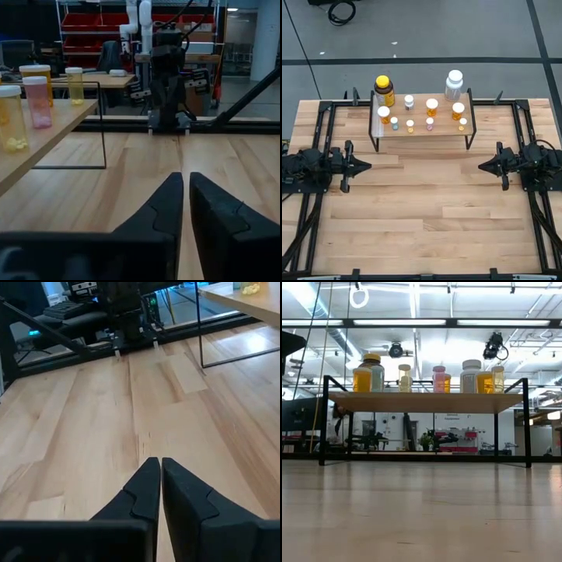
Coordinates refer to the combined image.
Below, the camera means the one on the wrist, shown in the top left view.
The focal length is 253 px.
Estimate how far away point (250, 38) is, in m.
4.896
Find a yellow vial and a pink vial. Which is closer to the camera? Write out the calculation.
Yellow vial: at (9, 116), depth ~ 23.6 cm
Pink vial: at (37, 101), depth ~ 30.6 cm
Depths: 23.6 < 30.6
Answer: yellow vial
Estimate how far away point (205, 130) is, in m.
0.769
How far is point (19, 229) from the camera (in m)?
0.359
